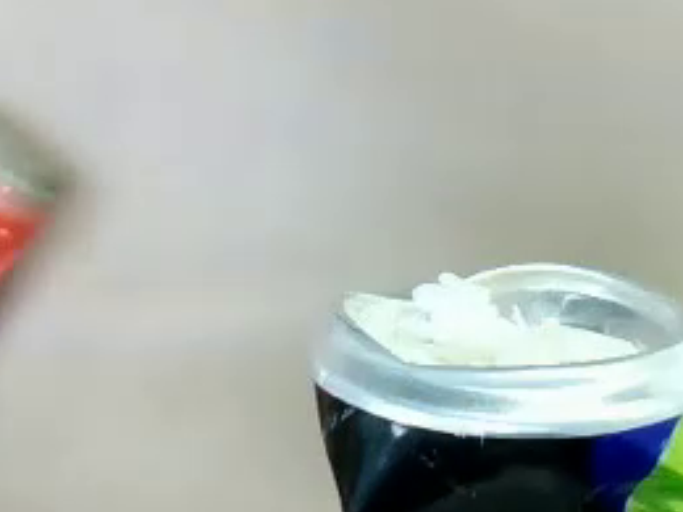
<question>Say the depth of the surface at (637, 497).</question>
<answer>11.3 cm</answer>
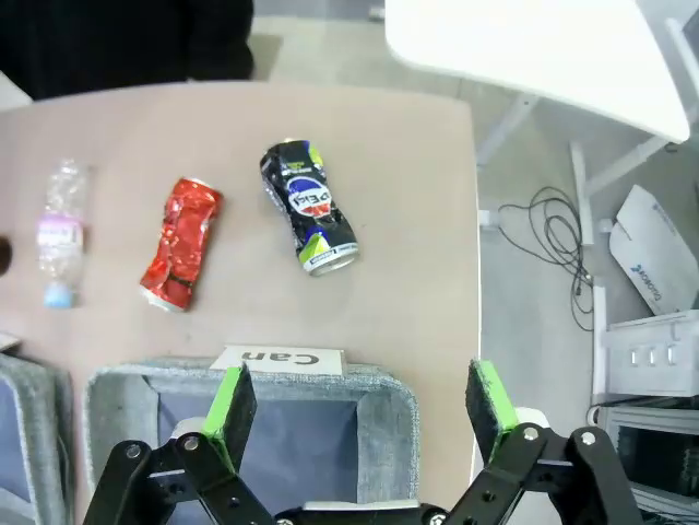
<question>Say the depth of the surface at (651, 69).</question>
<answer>53.3 cm</answer>
